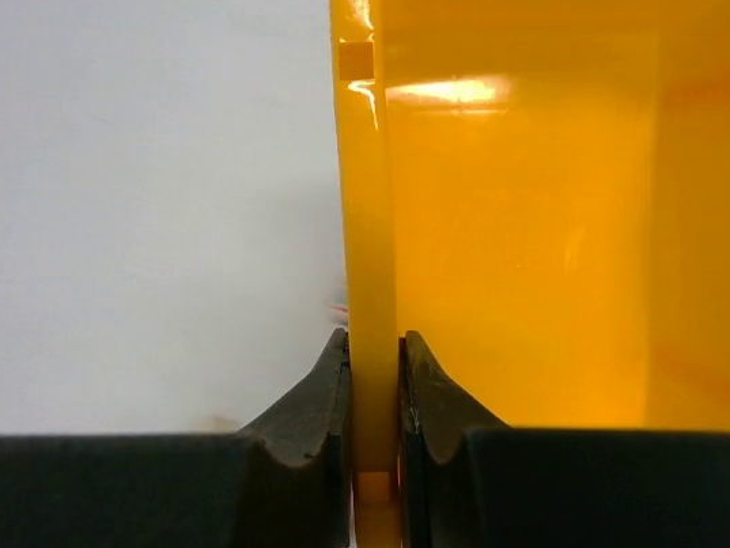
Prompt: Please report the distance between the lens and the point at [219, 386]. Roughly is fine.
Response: about 37cm

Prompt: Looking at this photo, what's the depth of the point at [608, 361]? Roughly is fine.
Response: about 21cm

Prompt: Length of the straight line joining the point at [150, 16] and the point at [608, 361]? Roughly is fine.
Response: about 44cm

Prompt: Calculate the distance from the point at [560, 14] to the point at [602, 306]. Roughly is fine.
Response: about 11cm

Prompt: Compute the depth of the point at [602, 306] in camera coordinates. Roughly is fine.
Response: about 21cm

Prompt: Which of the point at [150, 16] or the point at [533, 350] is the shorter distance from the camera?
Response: the point at [533, 350]

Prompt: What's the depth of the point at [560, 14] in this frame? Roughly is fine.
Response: about 18cm

